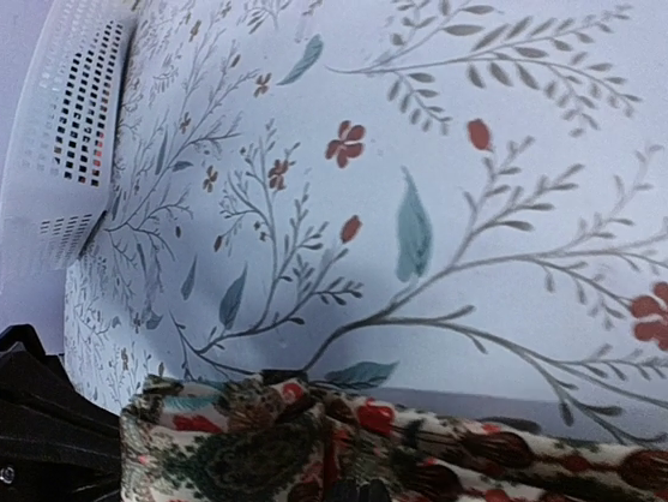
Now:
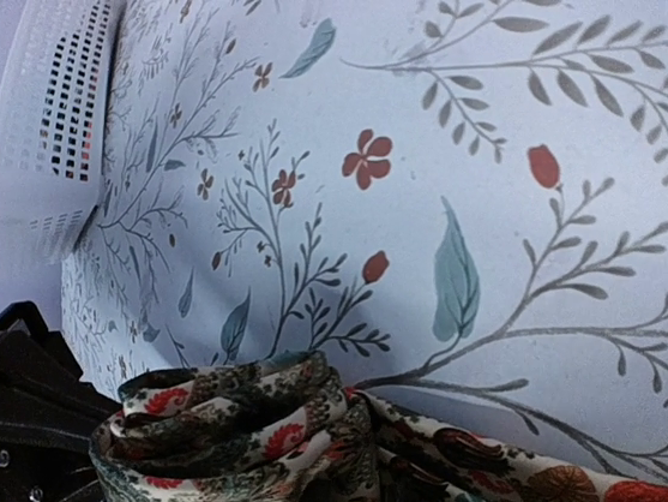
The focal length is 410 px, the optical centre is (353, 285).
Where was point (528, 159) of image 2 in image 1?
[467, 130]
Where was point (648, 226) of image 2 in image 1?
[561, 169]
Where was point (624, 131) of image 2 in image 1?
[540, 101]
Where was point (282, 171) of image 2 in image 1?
[277, 160]
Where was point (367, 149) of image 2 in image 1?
[345, 136]
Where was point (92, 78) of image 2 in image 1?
[105, 92]
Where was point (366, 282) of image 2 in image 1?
[343, 242]
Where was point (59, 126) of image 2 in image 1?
[73, 134]
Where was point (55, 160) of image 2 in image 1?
[69, 165]
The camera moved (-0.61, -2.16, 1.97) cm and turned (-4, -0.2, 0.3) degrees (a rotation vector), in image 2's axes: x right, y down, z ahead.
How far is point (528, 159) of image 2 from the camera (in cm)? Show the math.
Same point in image 1: (467, 130)
Lens distortion: too large to triangulate
Estimated depth ≈ 7.7 cm
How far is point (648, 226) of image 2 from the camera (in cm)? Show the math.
Same point in image 1: (561, 169)
Lens distortion: too large to triangulate
Estimated depth ≈ 6.1 cm
